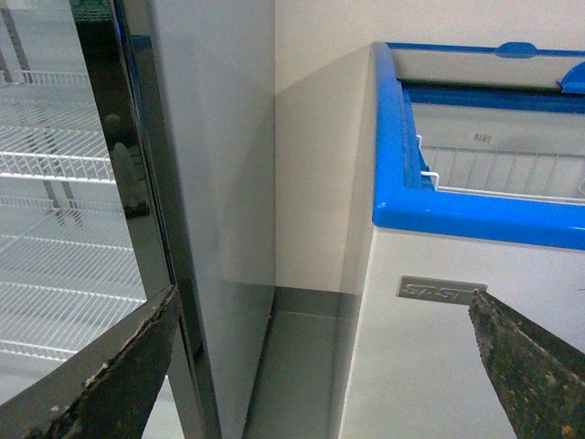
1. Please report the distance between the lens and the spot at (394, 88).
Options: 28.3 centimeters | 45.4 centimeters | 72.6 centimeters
45.4 centimeters
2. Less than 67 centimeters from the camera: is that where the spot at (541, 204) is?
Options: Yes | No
Yes
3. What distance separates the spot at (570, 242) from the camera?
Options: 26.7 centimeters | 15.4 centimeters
26.7 centimeters
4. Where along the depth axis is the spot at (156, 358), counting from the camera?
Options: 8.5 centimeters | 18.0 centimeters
8.5 centimeters
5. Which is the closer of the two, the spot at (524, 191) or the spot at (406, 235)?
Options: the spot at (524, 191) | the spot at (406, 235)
the spot at (406, 235)
